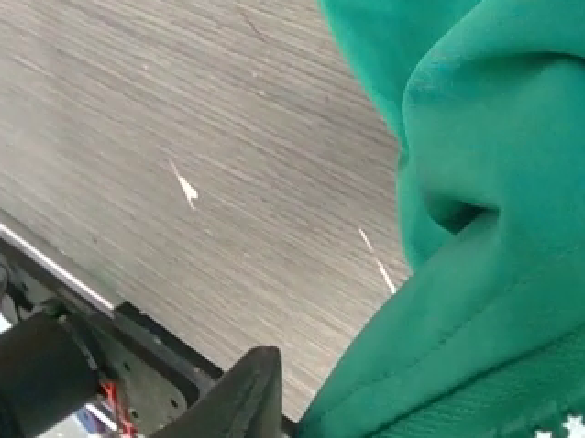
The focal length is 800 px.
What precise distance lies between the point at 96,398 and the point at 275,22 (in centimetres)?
29.3

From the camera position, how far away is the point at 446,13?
0.19 metres

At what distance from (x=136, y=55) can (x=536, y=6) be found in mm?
252

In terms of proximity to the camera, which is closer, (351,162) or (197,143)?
(351,162)

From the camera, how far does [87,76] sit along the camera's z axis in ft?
1.19

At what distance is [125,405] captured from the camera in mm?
471

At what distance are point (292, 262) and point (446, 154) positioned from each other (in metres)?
0.21

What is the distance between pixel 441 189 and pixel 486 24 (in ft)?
0.07

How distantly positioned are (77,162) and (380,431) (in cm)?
33.1

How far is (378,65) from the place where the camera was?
0.692ft

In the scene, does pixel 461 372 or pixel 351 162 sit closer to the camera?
pixel 461 372

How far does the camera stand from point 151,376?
42.8cm

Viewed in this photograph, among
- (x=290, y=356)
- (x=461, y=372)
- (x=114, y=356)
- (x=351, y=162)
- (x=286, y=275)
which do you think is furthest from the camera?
(x=114, y=356)

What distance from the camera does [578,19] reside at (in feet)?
0.32

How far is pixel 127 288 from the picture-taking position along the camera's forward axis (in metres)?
0.43

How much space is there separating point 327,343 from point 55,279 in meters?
0.22

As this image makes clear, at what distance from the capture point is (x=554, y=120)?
0.10 meters

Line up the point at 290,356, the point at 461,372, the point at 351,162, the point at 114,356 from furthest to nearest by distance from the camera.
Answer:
the point at 114,356, the point at 290,356, the point at 351,162, the point at 461,372

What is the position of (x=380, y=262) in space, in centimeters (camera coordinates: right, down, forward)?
(3.2, 1.6, 27.8)

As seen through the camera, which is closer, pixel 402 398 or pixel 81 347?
pixel 402 398

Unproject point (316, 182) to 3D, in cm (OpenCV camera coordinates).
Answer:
(0.9, -1.3, 28.4)

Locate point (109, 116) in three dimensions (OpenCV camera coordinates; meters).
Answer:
(-0.080, -0.045, 0.365)

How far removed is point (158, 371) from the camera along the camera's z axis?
0.42 meters
